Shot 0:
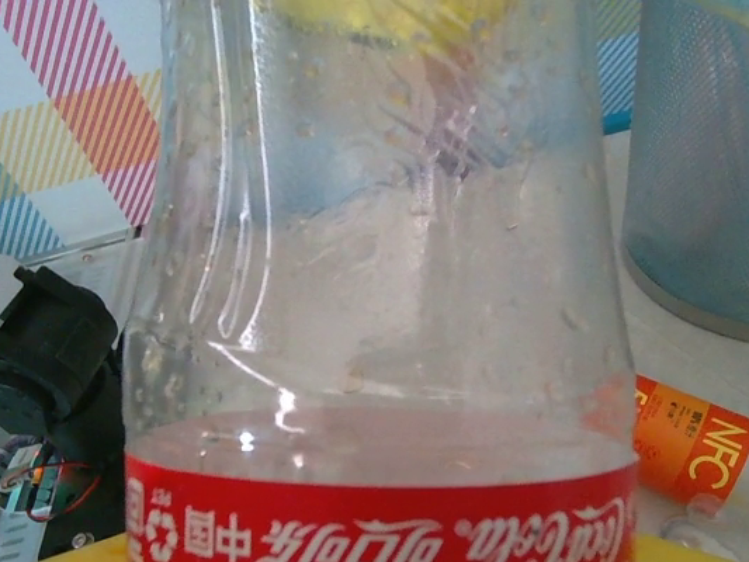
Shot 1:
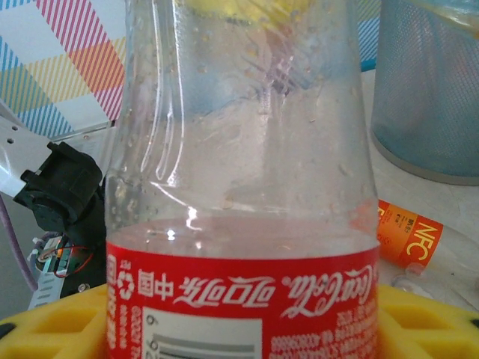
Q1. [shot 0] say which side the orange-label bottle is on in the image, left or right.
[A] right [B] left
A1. A

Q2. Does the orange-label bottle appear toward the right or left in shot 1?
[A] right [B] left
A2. A

